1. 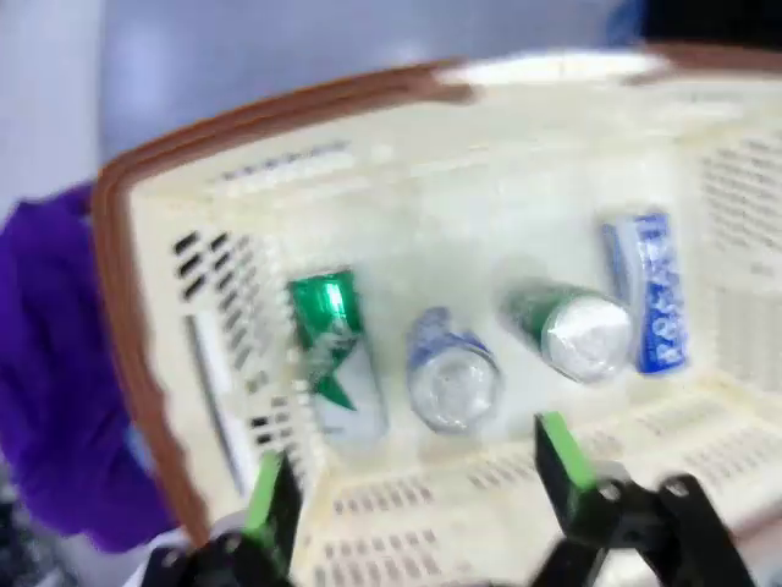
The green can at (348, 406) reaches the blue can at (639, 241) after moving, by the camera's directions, 21.8 cm right, 12.8 cm up and 5.1 cm back.
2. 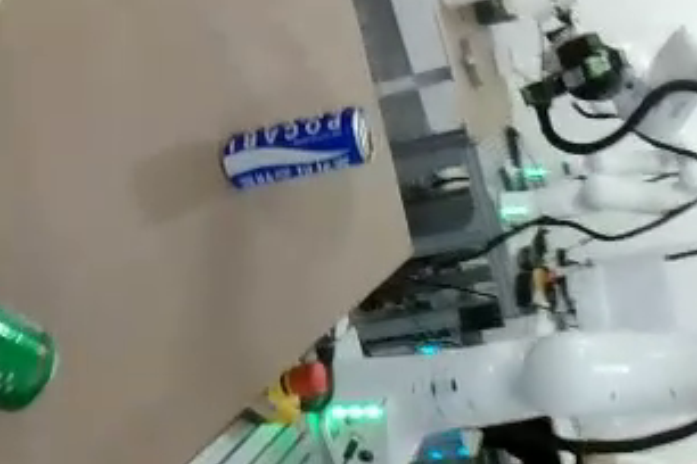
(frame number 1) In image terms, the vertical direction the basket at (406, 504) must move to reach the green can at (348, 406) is up.
